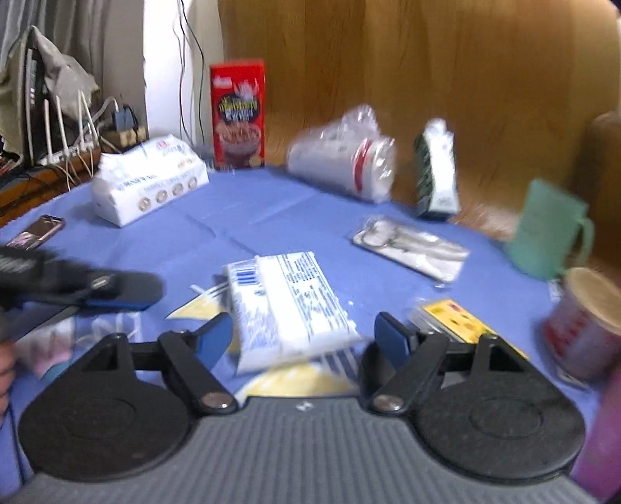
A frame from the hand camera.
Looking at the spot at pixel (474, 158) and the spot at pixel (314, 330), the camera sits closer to the spot at pixel (314, 330).
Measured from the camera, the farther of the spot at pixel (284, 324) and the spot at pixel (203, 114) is the spot at pixel (203, 114).
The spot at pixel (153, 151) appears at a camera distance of thirty-two centimetres.
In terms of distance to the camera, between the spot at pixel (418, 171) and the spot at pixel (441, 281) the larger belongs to the spot at pixel (418, 171).
